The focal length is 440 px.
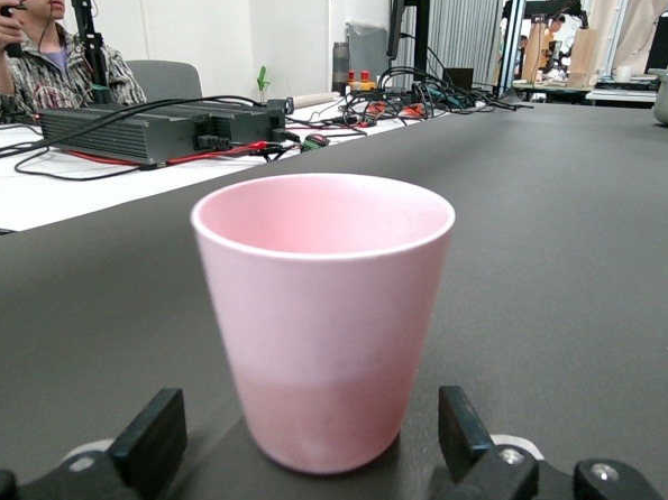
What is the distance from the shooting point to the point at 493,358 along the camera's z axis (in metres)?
0.193

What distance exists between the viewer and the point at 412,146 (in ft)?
2.282

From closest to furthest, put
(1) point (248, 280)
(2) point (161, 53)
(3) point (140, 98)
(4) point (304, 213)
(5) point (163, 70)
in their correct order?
(1) point (248, 280) < (4) point (304, 213) < (3) point (140, 98) < (5) point (163, 70) < (2) point (161, 53)

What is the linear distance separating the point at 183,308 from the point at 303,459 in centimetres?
12.5

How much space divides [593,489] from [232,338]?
93 mm

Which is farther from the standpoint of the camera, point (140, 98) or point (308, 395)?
point (140, 98)

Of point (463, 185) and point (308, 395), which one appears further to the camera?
point (463, 185)

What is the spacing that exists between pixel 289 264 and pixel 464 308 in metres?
0.161

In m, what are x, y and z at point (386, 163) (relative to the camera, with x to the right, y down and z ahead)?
(0.070, -0.115, 0.575)

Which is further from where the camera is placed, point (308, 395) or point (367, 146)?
point (367, 146)

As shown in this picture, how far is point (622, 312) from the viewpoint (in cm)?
22.9

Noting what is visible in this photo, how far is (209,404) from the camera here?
0.545 ft

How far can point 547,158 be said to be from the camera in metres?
0.620

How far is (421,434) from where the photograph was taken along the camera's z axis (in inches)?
6.01

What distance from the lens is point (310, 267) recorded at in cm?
9.4

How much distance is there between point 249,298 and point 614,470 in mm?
92

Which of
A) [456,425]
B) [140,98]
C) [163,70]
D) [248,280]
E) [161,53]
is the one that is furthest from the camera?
[161,53]

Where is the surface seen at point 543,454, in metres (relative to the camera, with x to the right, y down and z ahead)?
(0.071, 0.069, 0.145)

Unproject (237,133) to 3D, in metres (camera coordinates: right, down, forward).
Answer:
(-0.138, -0.166, 0.624)

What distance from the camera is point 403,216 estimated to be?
0.489 ft

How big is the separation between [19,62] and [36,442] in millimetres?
1606

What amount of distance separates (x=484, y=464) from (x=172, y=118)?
0.595 metres

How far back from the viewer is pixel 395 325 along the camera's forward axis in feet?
0.361
